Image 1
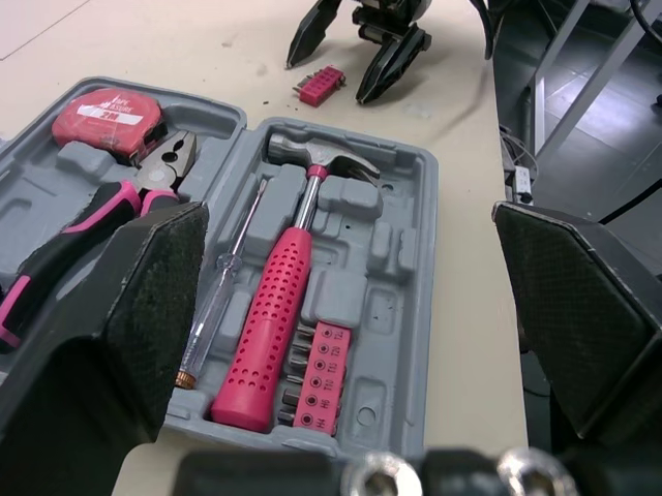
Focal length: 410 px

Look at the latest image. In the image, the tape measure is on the left.
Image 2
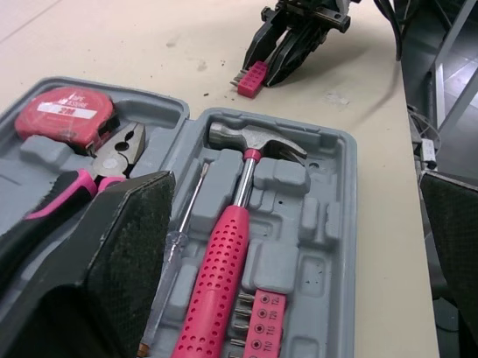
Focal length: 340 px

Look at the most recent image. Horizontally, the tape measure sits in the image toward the left.
